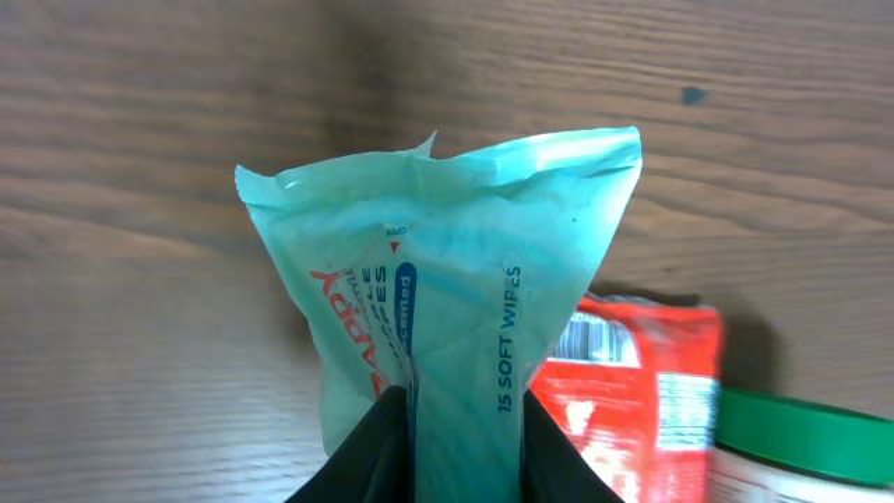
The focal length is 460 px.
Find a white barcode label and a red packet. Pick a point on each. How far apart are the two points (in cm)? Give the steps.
White barcode label: at (597, 343), depth ≈ 18.8 cm
Red packet: at (625, 386), depth ≈ 18.3 cm
Gap across the image ≈ 1.9 cm
Depth gap = 18.8 - 18.3 = 0.5 cm
Straight-line distance = sqrt(gap across the image^2 + depth gap^2) = sqrt(1.9^2 + 0.5^2) = 2.0 cm
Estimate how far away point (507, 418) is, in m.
0.076
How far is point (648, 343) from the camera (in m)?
0.191
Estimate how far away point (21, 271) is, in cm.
16.9
